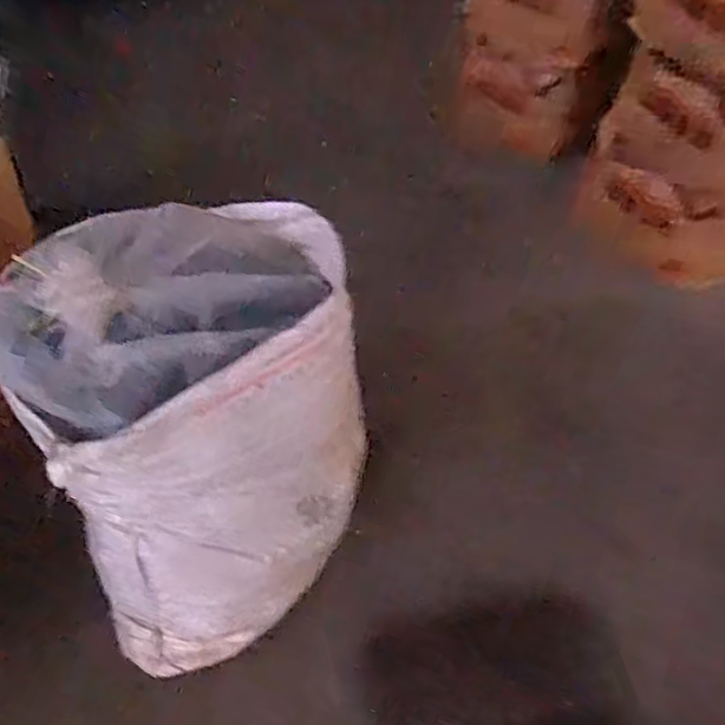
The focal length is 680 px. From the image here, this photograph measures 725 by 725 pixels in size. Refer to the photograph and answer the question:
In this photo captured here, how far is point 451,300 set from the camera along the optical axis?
61.73 inches

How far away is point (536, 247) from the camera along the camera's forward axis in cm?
151.0

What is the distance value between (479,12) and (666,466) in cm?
109.8

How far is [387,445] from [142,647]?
71.1 centimetres

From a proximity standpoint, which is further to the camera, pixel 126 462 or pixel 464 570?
pixel 464 570

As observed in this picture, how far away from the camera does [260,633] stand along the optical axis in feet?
4.79

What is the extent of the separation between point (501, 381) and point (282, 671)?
2.670ft

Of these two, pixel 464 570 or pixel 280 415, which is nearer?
pixel 280 415

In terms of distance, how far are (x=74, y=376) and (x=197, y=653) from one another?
70.1 centimetres

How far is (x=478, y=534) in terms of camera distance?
149.5cm

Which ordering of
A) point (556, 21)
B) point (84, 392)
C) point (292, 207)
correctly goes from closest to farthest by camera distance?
point (84, 392) → point (292, 207) → point (556, 21)

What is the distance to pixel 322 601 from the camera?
1525 mm

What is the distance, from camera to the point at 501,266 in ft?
4.99

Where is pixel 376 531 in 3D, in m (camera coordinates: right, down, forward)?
(0.035, 0.379, 1.536)

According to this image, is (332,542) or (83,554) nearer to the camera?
(83,554)

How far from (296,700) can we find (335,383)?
762mm

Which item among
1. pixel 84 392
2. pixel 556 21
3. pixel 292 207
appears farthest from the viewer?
pixel 556 21

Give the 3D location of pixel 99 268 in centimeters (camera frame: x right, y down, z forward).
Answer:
(-46.5, -17.0, 121.7)

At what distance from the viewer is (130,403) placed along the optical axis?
3.571 ft

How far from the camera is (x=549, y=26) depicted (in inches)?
73.18

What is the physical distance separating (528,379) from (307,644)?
75.9cm

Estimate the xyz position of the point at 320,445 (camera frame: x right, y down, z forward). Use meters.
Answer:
(-0.079, 0.158, 1.324)

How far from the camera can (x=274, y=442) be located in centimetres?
123.8
